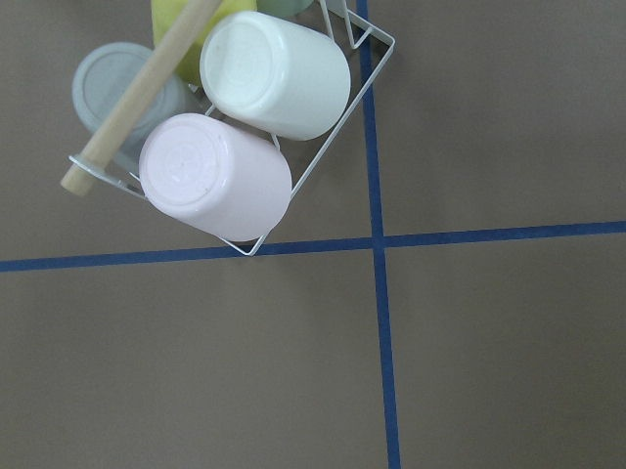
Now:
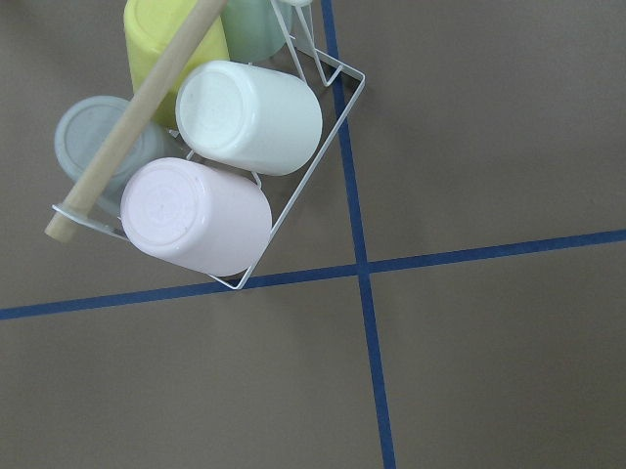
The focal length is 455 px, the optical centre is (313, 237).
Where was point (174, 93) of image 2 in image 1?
[199, 45]
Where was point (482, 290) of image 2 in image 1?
[499, 272]
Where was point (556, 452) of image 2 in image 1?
[559, 437]
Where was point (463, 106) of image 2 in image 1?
[495, 79]
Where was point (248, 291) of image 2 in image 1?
[261, 258]
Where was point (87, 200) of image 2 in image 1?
[105, 153]
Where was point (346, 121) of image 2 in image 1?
[371, 88]
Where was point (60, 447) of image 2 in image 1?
[64, 401]
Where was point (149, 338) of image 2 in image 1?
[157, 298]
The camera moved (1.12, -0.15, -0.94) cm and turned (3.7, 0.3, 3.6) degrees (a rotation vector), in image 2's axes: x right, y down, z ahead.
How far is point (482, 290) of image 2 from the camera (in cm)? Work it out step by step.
In image 1: (499, 272)
Lens distortion: small
With the camera's turn undone = (499, 272) rotated by (-3.7, -0.3, -3.6) degrees = (500, 290)
Shift in x = 500 − 482 = 18 px
Pixels from centre = 500 − 313 = 187 px
Depth = (focal length × move right − pixels from centre × move ahead) ÷ shift = (455 × 1.12 − 187 × (-0.94)) ÷ 18 = (509.6 − (-175.78)) ÷ 18 = 685.38 ÷ 18 = 38.1 cm
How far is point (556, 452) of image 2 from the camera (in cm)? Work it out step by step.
In image 1: (559, 437)
Lens distortion: small
With the camera's turn undone = (559, 437) rotated by (-3.7, -0.3, -3.6) degrees = (577, 456)
Shift in x = 577 − 556 = 21 px
Pixels from centre = 577 − 313 = 264 px
Depth = (focal length × move right − pixels from centre × move ahead) ÷ shift = (455 × 1.12 − 264 × (-0.94)) ÷ 21 = (509.6 − (-248.16)) ÷ 21 = 757.76 ÷ 21 = 36.1 cm
